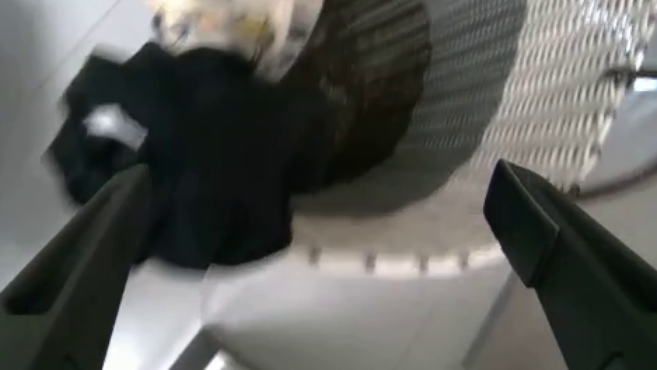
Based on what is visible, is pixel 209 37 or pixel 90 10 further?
pixel 90 10

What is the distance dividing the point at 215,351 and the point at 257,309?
135mm

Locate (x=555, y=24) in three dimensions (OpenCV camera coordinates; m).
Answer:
(0.252, -0.180, 0.531)

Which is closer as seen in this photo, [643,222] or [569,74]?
[569,74]

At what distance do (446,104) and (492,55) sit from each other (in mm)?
82

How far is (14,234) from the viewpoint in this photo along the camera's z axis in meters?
0.607

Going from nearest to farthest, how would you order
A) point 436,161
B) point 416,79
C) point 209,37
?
point 209,37 < point 436,161 < point 416,79

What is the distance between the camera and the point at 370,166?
65.7 cm

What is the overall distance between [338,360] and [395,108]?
1.685 feet

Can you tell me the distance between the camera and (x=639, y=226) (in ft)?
3.356

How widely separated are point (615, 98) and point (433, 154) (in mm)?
204

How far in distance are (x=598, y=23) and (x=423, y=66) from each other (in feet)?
0.844

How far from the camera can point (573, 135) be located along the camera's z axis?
0.426 meters

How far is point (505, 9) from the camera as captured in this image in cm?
59.8

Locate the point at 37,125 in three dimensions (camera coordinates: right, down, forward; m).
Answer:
(-0.410, -0.084, 0.600)

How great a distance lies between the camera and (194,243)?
0.235 m

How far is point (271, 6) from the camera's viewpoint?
210 mm

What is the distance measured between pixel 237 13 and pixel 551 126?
34.9cm

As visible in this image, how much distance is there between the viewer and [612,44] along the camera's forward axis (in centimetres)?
45.7

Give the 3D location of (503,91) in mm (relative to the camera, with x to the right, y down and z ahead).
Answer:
(202, -109, 551)

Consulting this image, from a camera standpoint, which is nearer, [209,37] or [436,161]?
[209,37]

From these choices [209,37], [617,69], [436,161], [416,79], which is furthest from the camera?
[416,79]

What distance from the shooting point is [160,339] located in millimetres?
710
